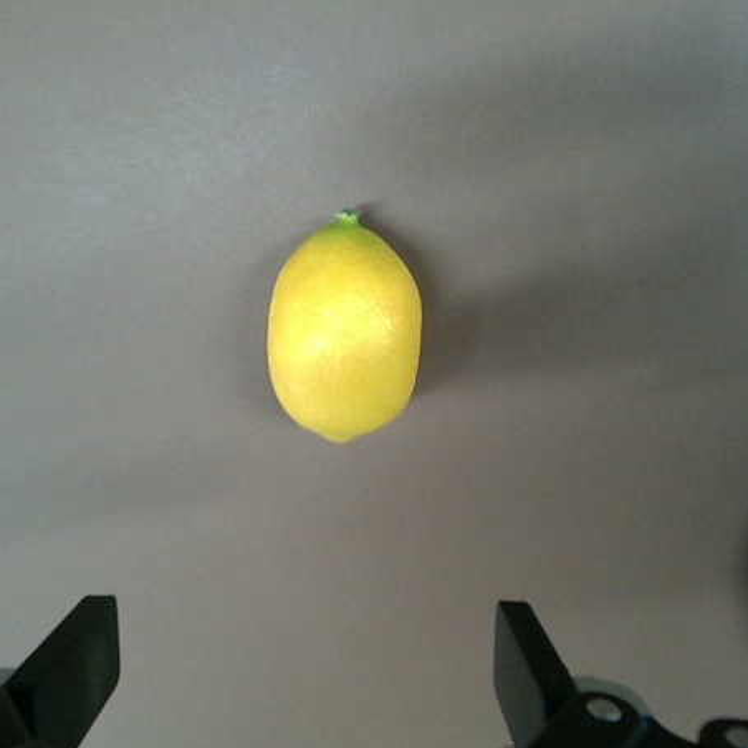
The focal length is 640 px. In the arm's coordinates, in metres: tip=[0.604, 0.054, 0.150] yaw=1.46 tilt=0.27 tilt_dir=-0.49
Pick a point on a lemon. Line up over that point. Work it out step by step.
Lemon: pixel (345, 330)
Going straight down, the gripper lands at: (357, 413)
Offset right in the image ~ 0.002 m
Offset up in the image ~ 0.057 m
Image right, in the arm's axes = (cos(yaw), sin(yaw)) = (cos(1.46), sin(1.46)) = (0.111, 0.994)
Image up, in the arm's axes = (-sin(yaw), cos(yaw)) = (-0.994, 0.111)
Move = offset right * image right + offset up * image up = 0.002 * (0.111, 0.994) + 0.057 * (-0.994, 0.111) = (-0.056, 0.008) m
Target = tip + move = (0.604, 0.054) + (-0.056, 0.008) = (0.548, 0.062) m
Distance to move = sqrt((-0.056)**2 + 0.008**2) = 0.057 m
Lined up already (within 0.02 m)? 0.057 >= 0.02, so no
